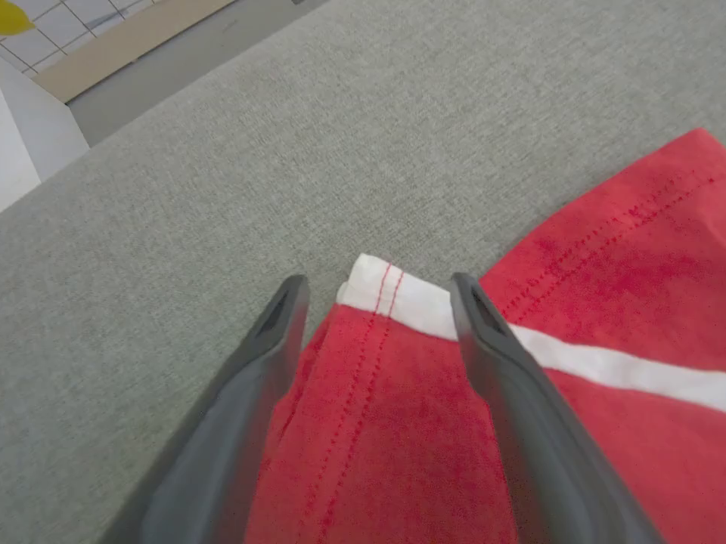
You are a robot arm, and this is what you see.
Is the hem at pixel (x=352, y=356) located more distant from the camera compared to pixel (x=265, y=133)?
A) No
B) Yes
A)
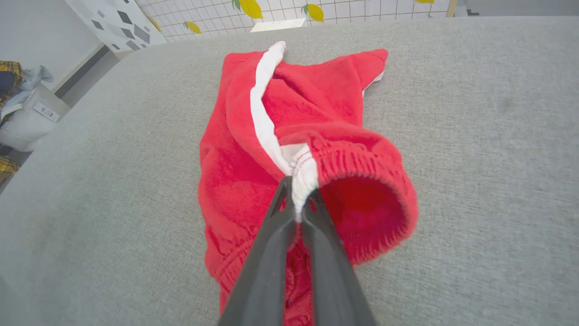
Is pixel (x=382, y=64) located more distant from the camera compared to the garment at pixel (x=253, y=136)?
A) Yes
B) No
A)
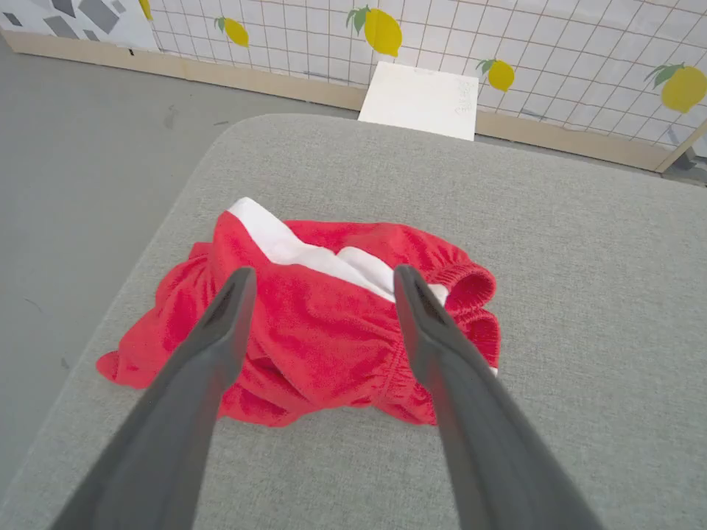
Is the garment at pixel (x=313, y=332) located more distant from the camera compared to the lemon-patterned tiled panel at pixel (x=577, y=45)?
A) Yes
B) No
B)
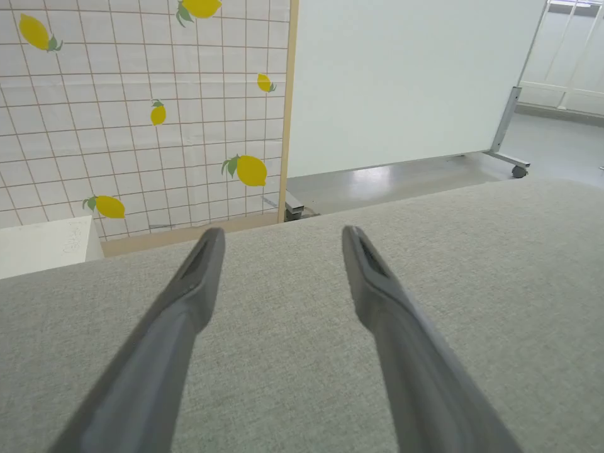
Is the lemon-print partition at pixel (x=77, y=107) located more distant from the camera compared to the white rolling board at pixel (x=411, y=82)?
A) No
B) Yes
A)
